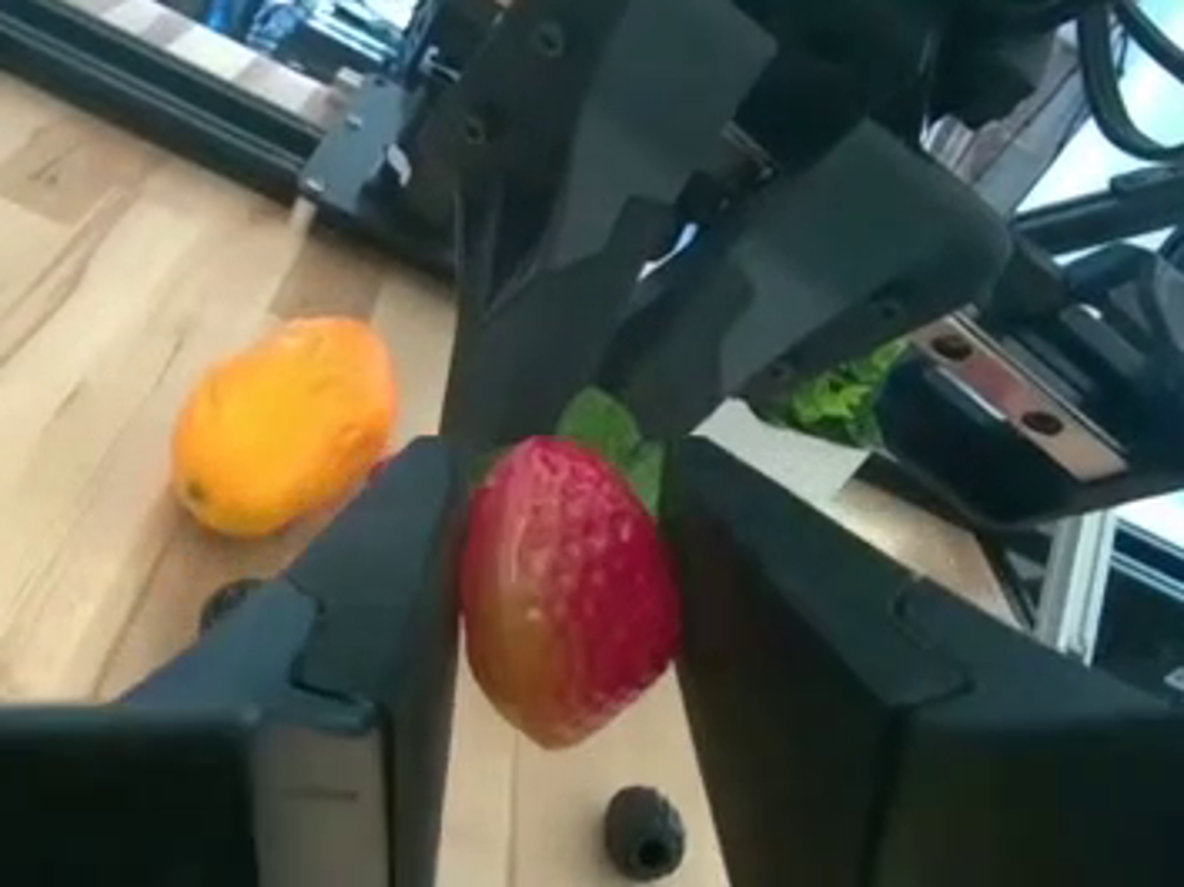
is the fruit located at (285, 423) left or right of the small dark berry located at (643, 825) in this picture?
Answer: Left.
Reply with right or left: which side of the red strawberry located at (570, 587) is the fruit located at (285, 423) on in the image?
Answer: Left.
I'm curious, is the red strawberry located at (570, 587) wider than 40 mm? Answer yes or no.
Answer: No.
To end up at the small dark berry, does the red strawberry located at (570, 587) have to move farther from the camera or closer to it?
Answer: Farther.
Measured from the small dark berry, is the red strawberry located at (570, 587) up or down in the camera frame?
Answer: Up.
